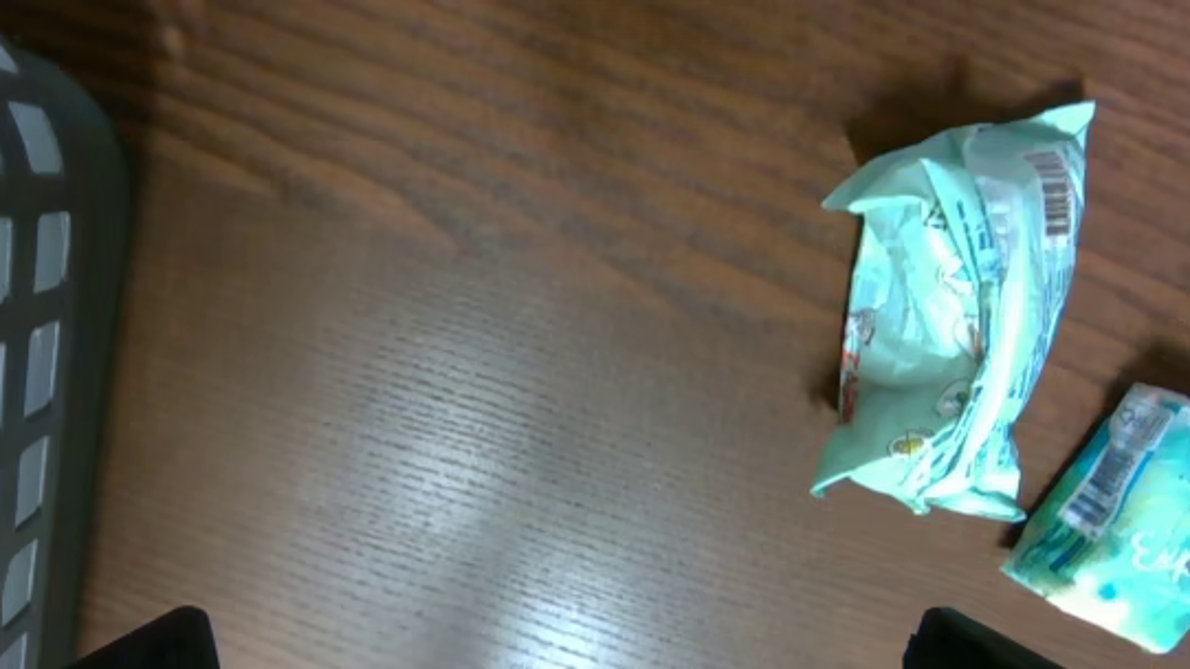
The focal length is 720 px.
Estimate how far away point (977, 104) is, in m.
0.21
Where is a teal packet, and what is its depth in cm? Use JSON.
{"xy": [971, 199], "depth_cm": 18.2}
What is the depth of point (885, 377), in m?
0.21
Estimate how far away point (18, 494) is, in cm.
20.4
